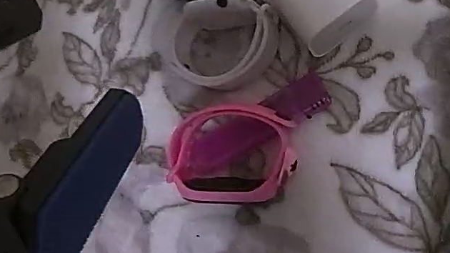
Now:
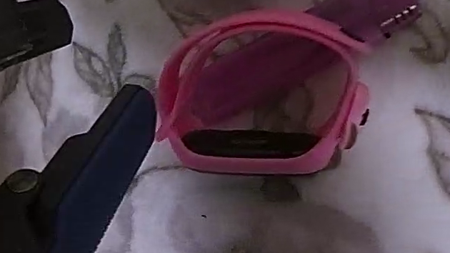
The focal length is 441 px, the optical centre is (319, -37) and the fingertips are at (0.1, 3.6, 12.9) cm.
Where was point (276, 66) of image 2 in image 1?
[241, 137]
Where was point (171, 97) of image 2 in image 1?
[175, 157]
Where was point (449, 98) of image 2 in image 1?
[352, 155]
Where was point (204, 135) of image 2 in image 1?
[198, 181]
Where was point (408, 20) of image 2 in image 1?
[322, 107]
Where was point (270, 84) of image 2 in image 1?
[238, 148]
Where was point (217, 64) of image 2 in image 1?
[204, 137]
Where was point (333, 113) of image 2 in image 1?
[273, 165]
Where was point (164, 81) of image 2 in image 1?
[171, 145]
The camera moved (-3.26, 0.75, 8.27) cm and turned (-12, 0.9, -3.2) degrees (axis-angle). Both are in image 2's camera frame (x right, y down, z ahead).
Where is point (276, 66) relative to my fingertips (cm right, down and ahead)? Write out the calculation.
In image 1: (241, 137)
Lens distortion: too large to triangulate
Depth by eye ≈ 13.5 cm
Right of the camera = (x - centre x) · depth / focal length = (276 - 319) · 13.5 / 441 = -1.3 cm
Down from the camera = (y - centre y) · depth / focal length = (66 - (-37)) · 13.5 / 441 = 3.2 cm
Offset = (right, down, depth) - fingertips = (-1.3, 3.2, 13.5) - (0.1, 3.6, 12.9) = (-1.4, -0.4, 0.6) cm
Would the fingertips close on that exact spot? maybe
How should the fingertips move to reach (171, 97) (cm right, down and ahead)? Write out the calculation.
In image 1: (175, 157)
Lens distortion: too large to triangulate
Depth by eye ≈ 12.3 cm
Right of the camera ≈ -4.5 cm
Down from the camera ≈ 4.0 cm
Offset = (right, down, depth) - fingertips = (-4.5, 4.0, 12.3) - (0.1, 3.6, 12.9) = (-4.6, 0.4, -0.6) cm
Would the fingertips close on that exact spot? maybe
